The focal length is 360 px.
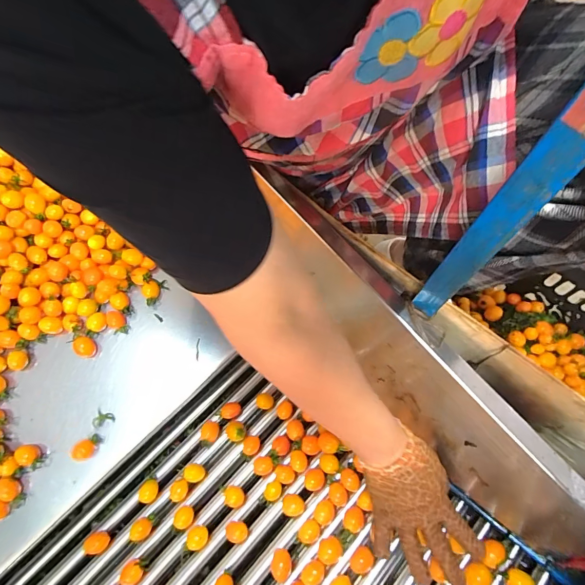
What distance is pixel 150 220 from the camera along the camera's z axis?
0.566 feet

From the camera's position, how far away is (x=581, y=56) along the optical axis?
0.254m

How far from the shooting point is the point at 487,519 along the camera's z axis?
1.321 feet

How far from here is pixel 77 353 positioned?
0.507 metres

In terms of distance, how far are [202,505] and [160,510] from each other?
62mm

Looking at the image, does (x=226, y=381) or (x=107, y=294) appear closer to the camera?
(x=107, y=294)

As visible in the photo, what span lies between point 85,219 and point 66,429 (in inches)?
11.95

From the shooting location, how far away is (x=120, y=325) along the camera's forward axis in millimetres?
537

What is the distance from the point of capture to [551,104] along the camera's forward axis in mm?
267

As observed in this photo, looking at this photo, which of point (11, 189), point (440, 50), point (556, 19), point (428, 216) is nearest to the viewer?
point (440, 50)

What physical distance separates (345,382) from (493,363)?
207mm

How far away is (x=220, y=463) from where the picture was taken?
0.516 meters

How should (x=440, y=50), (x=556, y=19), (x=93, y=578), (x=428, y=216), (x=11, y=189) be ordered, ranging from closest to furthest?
(x=440, y=50)
(x=556, y=19)
(x=428, y=216)
(x=93, y=578)
(x=11, y=189)

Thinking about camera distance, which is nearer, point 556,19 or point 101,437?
point 556,19

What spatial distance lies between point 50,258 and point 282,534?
49.9cm

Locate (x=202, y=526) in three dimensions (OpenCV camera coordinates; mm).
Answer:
(-115, 301, 467)

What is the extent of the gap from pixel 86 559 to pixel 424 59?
2.151 ft

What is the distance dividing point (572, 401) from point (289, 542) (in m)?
0.349

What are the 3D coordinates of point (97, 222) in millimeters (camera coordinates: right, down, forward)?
(-300, -107, 558)

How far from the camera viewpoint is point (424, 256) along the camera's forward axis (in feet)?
1.508

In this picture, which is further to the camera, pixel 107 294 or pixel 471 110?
pixel 107 294

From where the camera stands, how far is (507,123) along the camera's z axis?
29.0cm

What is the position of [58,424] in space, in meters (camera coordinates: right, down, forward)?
(-0.323, 0.181, 0.500)
